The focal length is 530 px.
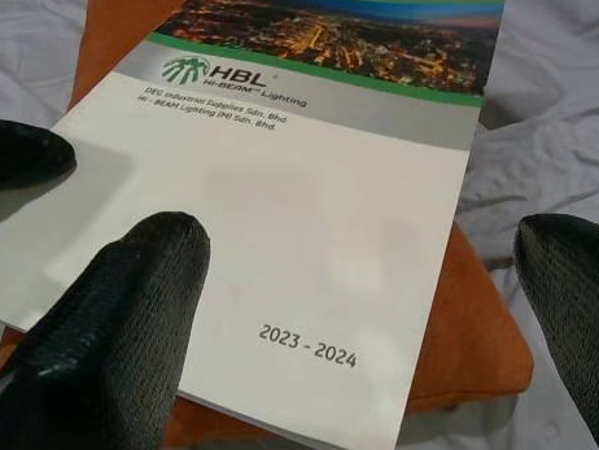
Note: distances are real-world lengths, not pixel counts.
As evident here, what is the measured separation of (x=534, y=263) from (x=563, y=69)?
0.190 meters

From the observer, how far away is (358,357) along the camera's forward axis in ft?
0.396

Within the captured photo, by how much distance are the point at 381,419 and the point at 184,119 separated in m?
0.105

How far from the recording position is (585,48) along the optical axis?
25.2 centimetres

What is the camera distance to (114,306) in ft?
0.219

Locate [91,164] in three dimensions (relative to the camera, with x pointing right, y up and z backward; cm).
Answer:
(-6.0, 1.8, -15.5)

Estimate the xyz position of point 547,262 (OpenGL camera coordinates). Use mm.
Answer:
(43, -7, -89)

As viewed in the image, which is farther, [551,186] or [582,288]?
[551,186]

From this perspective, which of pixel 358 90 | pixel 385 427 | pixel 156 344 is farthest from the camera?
pixel 358 90

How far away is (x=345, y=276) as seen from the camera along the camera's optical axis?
0.131m

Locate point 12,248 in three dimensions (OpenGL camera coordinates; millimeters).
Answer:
(-74, -6, -140)

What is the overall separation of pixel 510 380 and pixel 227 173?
93 millimetres

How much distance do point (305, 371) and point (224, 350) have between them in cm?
1.9

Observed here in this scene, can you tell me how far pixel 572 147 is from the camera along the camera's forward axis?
0.179 m

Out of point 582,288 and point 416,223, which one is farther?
point 416,223

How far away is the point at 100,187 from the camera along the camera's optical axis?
0.150 m

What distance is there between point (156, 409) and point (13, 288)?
76mm

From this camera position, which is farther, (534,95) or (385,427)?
(534,95)

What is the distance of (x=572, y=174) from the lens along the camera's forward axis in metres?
0.174

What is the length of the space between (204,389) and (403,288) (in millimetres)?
51

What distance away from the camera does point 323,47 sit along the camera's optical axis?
7.21 inches

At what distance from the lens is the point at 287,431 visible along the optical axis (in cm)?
11.4

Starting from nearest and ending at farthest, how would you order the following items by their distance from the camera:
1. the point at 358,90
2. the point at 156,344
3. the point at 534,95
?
1. the point at 156,344
2. the point at 358,90
3. the point at 534,95
